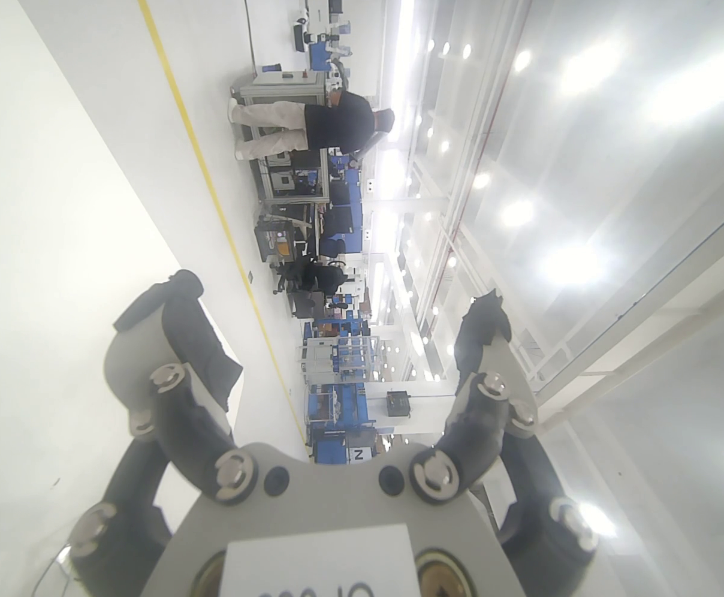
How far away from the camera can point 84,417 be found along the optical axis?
1.075 ft

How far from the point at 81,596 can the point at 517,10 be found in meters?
5.78

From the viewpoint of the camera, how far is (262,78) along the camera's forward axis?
2.76m

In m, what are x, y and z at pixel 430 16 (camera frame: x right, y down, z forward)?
(1.135, -4.783, 4.491)

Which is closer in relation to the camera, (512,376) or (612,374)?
(512,376)

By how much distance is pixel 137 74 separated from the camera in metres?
1.30

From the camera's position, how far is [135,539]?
58 millimetres

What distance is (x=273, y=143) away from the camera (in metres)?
2.60

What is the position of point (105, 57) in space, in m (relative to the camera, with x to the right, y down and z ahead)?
(-1.198, -1.120, 1.115)

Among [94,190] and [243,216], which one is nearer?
[94,190]

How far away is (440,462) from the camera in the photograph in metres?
0.07

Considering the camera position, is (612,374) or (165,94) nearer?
(165,94)

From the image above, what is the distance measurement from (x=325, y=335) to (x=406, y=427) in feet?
8.68

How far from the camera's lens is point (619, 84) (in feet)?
9.28

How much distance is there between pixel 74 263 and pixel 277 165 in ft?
10.60

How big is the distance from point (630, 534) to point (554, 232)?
405.1 centimetres

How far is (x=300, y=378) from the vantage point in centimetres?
554.4

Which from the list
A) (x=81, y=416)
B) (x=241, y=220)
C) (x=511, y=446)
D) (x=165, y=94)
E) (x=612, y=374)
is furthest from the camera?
(x=612, y=374)

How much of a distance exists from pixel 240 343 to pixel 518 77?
5.13 meters

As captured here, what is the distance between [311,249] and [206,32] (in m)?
2.41

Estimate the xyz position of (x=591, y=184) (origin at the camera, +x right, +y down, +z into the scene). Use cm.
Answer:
(261.7, -132.6, 327.5)

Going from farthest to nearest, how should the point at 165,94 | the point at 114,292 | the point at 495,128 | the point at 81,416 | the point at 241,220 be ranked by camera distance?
the point at 495,128 > the point at 241,220 > the point at 165,94 > the point at 114,292 > the point at 81,416

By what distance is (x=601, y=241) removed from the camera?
3323 millimetres
